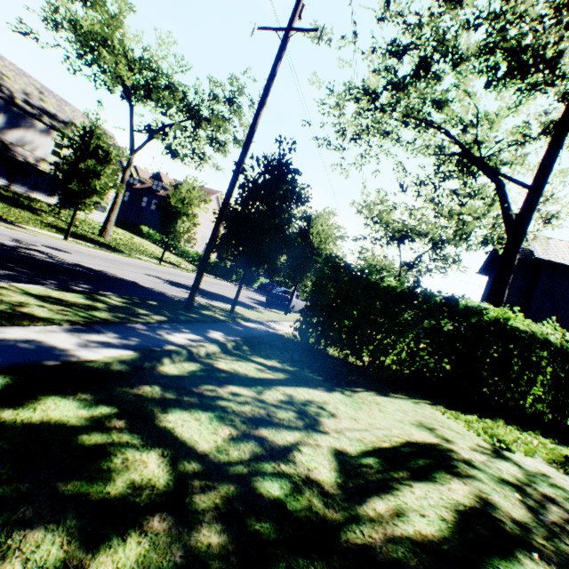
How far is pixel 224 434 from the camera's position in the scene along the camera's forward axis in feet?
9.98

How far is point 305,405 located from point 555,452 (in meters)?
4.29

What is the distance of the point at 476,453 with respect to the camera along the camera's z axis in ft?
12.8

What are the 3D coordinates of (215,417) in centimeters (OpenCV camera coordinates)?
(-81, 156, 334)

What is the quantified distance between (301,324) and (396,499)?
22.8ft

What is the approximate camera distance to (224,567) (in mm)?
1641

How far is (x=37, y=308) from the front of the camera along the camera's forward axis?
178 inches

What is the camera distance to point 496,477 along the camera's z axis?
3283 millimetres

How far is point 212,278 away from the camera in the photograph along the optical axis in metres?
27.9

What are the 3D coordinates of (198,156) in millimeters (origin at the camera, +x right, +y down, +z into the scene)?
(-7242, -10845, 24016)

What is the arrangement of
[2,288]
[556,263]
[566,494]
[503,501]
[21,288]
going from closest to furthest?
[503,501], [566,494], [2,288], [21,288], [556,263]

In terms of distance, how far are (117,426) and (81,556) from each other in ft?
4.13

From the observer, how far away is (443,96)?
10328 mm

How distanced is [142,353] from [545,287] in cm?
1981

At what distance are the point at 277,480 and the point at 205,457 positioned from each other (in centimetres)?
68

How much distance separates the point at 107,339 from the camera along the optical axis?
171 inches

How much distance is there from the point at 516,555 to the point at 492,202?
1124 cm

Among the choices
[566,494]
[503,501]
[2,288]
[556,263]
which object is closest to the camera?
[503,501]

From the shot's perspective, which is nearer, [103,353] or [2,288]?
[103,353]

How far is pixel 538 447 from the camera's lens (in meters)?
4.70

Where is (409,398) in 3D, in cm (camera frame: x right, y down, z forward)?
(272, 249, 620)

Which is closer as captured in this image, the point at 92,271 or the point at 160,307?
the point at 160,307

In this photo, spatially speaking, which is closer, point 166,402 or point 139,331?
point 166,402
